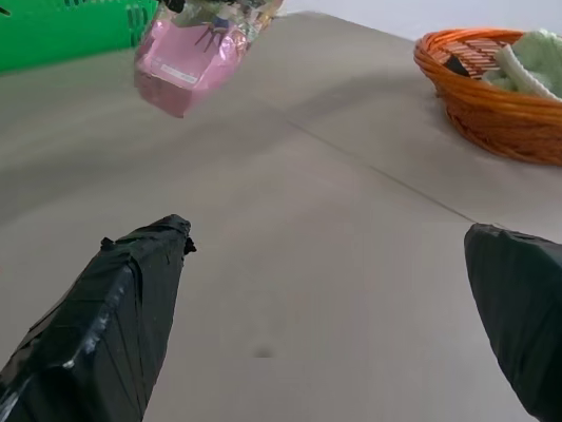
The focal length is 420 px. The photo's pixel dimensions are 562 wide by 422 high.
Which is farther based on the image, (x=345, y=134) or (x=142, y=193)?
(x=345, y=134)

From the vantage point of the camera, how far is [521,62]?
1.427ft

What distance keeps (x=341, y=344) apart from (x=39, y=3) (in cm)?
58.8

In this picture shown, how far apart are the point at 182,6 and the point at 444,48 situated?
0.30 m

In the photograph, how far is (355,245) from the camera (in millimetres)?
289

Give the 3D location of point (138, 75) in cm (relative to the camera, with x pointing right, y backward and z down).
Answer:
(-10.7, -31.1, -10.2)

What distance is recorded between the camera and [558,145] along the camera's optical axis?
1.103 feet

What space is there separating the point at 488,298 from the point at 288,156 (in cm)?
30.0

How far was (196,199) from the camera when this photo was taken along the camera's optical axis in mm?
324

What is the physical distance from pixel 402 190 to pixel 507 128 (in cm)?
10.6

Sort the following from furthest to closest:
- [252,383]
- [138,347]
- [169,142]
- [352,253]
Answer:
[169,142] > [352,253] > [252,383] > [138,347]

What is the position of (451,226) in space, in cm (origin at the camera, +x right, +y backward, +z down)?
(12.7, -30.8, 1.1)

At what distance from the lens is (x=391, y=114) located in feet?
1.49

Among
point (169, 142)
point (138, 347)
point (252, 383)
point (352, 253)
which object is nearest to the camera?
point (138, 347)

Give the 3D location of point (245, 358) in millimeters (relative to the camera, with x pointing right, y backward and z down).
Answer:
(-19, -220, 78)

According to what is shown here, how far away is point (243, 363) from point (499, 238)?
164 millimetres

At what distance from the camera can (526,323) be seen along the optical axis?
0.07m

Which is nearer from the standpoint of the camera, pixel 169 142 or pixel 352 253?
pixel 352 253

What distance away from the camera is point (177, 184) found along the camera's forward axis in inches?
13.38

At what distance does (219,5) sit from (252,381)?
257 mm

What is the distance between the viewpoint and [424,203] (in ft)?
1.08

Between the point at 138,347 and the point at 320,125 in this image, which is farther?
the point at 320,125

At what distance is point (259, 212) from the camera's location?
1.031 ft
